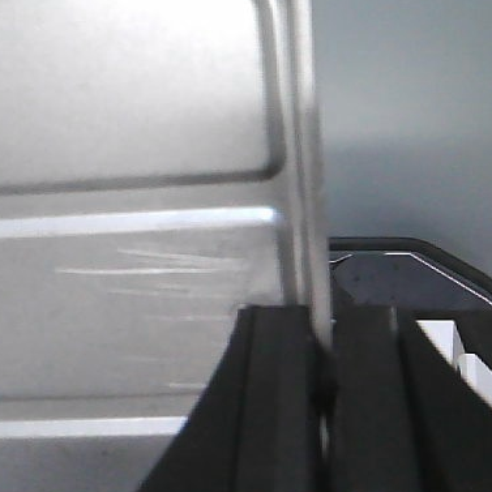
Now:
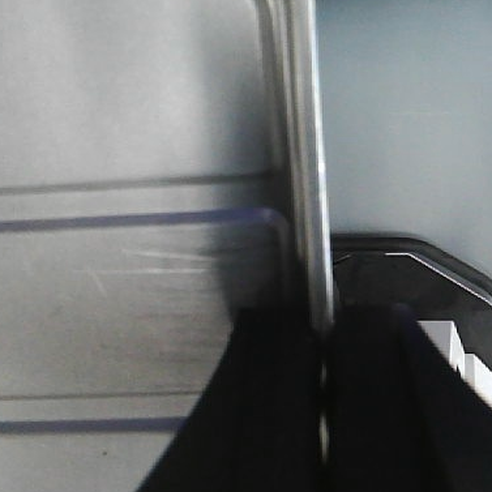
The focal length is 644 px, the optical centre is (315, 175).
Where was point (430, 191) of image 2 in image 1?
[429, 191]
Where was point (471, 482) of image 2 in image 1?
on the gripper
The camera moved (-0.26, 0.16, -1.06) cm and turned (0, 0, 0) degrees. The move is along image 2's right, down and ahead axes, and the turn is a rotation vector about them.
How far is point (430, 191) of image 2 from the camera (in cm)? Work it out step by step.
Same point in image 1: (429, 191)
Lens distortion: small
With the camera's turn undone = (429, 191) rotated by (0, 0, 0) degrees = (429, 191)
Disparity in x = 429 - 430 = -1 px, too small to triangulate
Depth by eye ~ 97.8 cm
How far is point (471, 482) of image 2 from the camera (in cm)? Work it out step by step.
Same point in image 1: it moves with the camera, so can't triangulate
Depth by eye ~ 7.0 cm
